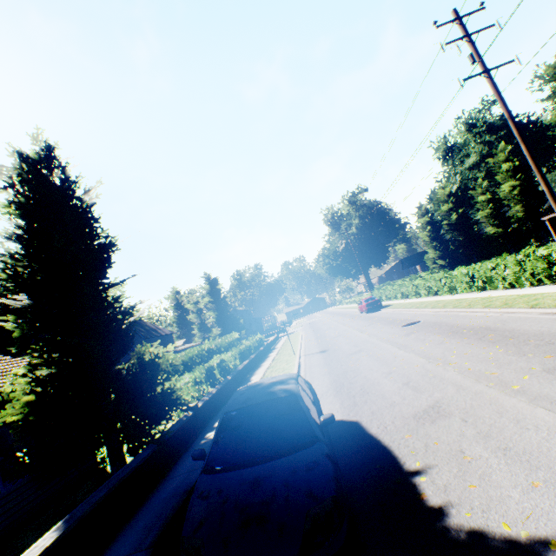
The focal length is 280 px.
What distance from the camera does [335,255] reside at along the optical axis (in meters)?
58.8

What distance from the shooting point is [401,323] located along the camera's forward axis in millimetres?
16812

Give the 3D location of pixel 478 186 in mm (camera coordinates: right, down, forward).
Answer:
(31266, -14310, 43406)

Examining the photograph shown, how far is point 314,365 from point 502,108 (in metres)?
13.3

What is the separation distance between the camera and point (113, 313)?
320 inches

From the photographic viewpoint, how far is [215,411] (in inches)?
445

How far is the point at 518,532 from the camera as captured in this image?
2.75 m

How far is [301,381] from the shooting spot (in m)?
5.75

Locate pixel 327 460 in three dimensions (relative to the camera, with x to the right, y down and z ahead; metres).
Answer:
(0.61, 2.22, 3.40)

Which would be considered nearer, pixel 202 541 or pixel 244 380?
pixel 202 541

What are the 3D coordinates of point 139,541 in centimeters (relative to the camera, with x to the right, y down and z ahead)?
(-230, 438, 461)

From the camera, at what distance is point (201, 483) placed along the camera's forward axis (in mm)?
3553

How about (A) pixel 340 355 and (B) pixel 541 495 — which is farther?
(A) pixel 340 355

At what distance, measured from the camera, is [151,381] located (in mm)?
7562

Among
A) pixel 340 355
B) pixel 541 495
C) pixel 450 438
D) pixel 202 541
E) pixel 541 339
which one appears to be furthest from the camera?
pixel 340 355

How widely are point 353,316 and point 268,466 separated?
31.5 m

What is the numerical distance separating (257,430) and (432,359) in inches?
268

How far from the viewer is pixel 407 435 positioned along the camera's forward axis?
16.5ft

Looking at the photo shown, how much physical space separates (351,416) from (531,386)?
3571 millimetres

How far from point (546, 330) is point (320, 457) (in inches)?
319

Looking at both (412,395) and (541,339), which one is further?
(541,339)

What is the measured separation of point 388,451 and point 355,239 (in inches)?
2217

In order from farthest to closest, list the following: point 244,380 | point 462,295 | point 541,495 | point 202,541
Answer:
1. point 462,295
2. point 244,380
3. point 541,495
4. point 202,541
